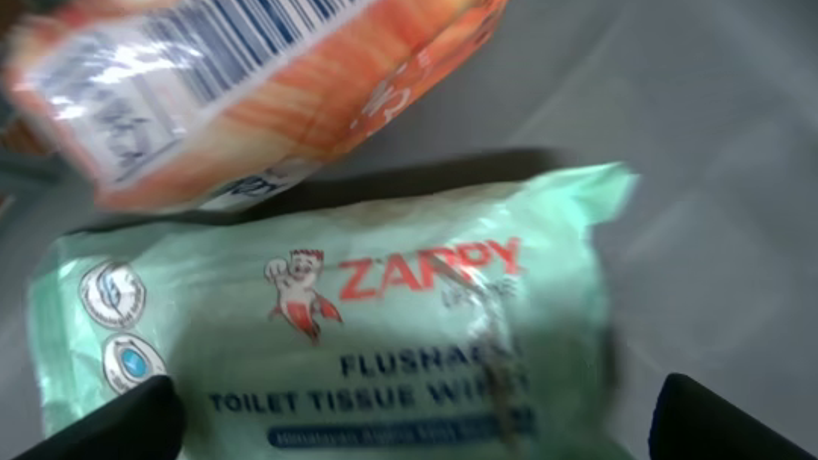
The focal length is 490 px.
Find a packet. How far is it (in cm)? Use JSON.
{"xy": [218, 70], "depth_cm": 6.3}
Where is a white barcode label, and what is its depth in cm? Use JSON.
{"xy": [150, 73], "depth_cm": 6.3}
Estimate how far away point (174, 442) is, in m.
0.09
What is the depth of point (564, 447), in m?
0.09
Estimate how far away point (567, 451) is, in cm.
8.6
